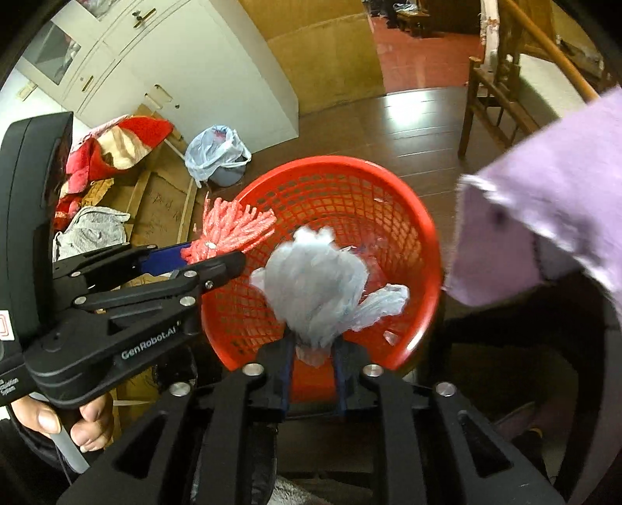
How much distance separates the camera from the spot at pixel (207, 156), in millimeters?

944 millimeters

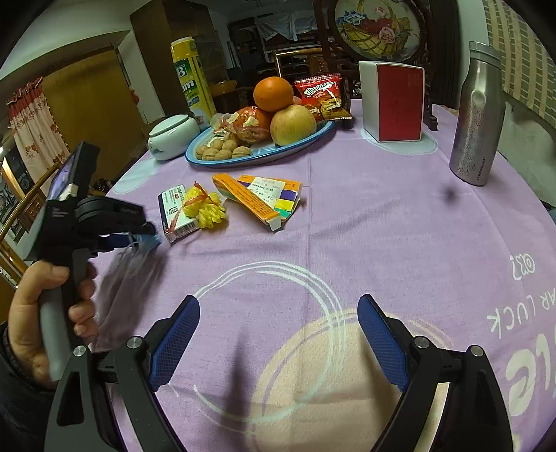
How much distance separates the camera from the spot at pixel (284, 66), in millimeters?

2921 millimeters

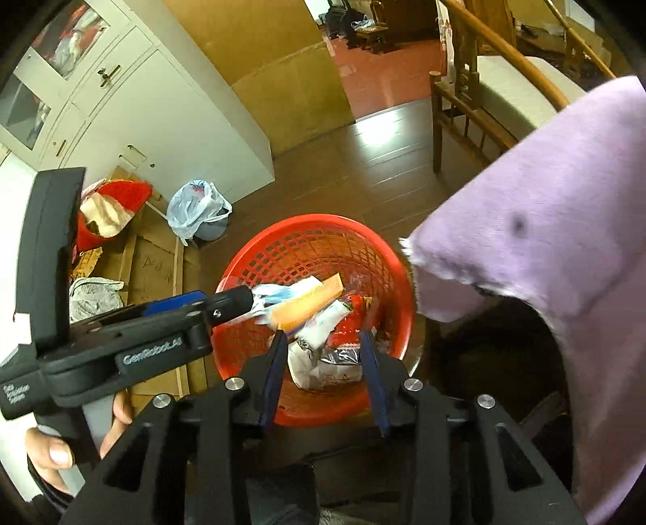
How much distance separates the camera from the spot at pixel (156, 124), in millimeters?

656 millimeters

